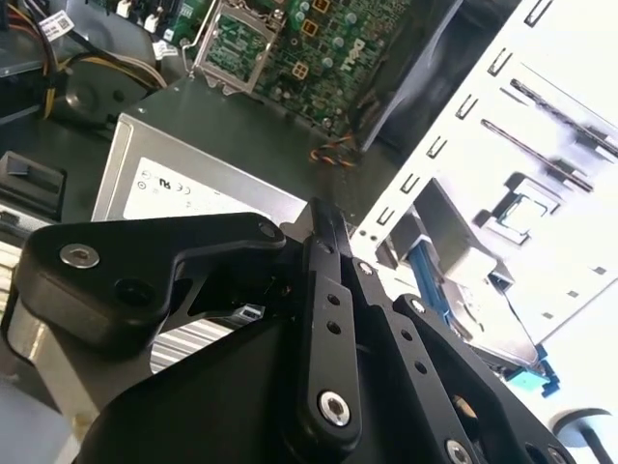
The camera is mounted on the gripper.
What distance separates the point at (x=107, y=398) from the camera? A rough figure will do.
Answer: 0.06 m.
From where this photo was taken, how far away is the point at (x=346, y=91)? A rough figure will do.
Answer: 0.32 m.
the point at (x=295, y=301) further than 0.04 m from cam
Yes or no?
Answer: Yes.
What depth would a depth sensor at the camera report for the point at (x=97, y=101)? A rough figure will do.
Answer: 0.34 m.
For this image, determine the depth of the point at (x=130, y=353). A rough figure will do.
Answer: 0.07 m.
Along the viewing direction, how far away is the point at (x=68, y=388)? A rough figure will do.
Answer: 0.06 m.
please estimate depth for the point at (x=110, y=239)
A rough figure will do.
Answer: 0.08 m.
